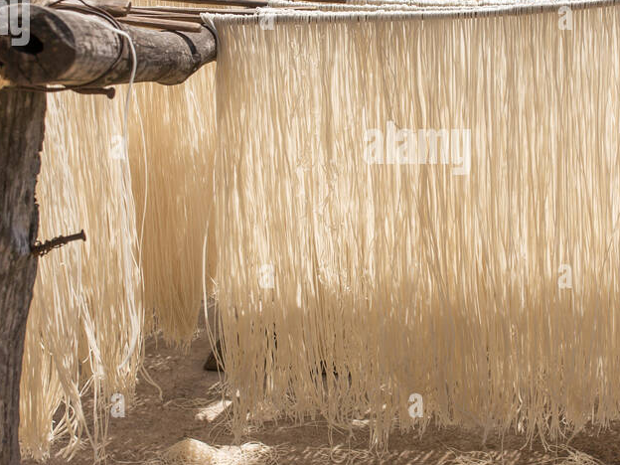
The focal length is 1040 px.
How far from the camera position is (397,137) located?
2.73 meters

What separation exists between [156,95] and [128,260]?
0.71 m

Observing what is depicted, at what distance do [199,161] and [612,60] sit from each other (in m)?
1.27

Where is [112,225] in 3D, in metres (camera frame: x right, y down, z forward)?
(-0.53, -0.02, 2.89)

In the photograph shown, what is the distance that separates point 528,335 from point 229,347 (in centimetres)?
79

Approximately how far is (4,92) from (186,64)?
0.51 meters

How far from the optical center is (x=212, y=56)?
2636mm

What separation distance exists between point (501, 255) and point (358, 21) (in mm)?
721

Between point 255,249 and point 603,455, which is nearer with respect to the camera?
point 255,249

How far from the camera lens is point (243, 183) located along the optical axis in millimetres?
2721

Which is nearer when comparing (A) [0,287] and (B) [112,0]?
(A) [0,287]

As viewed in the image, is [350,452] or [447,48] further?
[350,452]

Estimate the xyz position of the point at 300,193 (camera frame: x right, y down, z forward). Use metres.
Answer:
(-0.02, -0.10, 2.75)

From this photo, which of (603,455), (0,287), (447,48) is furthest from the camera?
(603,455)

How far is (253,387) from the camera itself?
111 inches

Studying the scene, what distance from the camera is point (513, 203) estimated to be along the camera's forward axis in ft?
8.83

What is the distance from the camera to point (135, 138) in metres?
3.17

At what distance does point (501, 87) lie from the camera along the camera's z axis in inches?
105

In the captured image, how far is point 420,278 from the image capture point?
276 centimetres

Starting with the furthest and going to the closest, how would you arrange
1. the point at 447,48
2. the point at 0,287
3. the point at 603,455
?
the point at 603,455 → the point at 447,48 → the point at 0,287

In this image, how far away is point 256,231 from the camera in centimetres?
276

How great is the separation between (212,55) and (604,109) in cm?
102

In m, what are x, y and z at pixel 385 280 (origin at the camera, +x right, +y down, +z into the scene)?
(0.20, 0.13, 2.78)
